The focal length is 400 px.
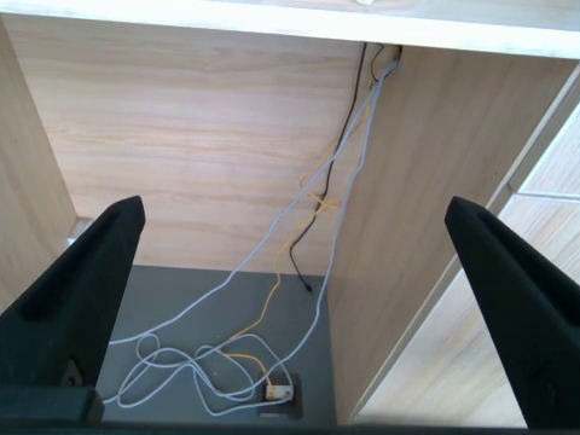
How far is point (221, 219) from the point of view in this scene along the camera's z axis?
116.6cm

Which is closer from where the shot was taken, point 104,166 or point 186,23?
point 186,23

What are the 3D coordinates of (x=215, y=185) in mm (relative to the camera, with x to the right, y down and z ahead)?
(-196, -83, 1073)

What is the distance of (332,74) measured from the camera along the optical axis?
854 mm

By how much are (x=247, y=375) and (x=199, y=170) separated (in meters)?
0.569

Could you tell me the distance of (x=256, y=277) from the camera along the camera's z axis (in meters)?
1.307

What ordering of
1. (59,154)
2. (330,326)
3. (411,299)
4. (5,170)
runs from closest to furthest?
(411,299) < (5,170) < (59,154) < (330,326)

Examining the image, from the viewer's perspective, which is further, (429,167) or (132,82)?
(132,82)

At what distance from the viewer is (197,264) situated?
131.1 cm

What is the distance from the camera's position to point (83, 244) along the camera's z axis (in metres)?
0.098

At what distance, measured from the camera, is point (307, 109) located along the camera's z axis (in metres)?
0.911

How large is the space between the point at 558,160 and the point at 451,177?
189 millimetres

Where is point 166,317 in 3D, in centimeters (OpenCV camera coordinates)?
(-36.9, 30.0, 119.7)

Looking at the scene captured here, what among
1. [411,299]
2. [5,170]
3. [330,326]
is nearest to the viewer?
[411,299]

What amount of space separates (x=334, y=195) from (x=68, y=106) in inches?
26.51

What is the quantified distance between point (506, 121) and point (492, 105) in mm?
37

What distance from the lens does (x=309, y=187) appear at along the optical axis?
1068 millimetres

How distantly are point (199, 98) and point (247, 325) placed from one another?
0.662m

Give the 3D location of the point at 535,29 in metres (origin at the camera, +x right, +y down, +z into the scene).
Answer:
(0.156, -0.119, 0.270)

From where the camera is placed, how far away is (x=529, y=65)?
0.388 m

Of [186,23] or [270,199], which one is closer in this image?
[186,23]

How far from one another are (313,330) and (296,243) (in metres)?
0.262

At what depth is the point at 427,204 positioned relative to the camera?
1.988ft
